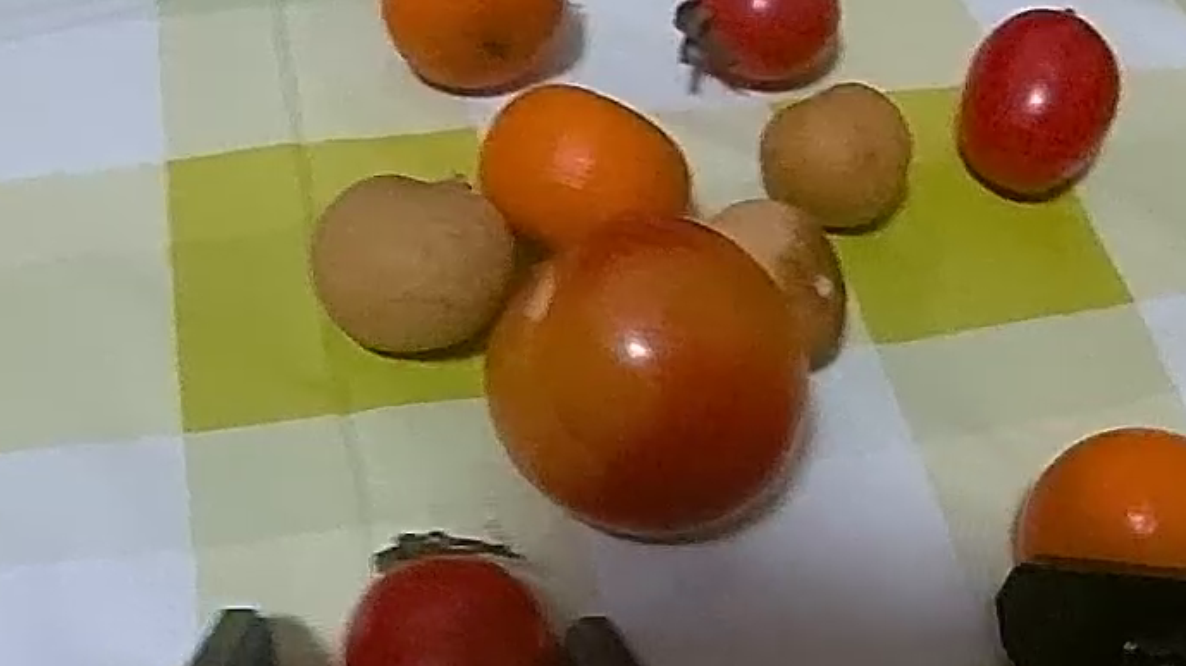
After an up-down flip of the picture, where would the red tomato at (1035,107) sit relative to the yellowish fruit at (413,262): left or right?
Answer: right
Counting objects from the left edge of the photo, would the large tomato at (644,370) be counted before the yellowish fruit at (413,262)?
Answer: no
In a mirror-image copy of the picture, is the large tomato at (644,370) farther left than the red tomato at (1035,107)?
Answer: no
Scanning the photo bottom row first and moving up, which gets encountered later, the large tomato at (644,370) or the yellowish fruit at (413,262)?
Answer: the yellowish fruit
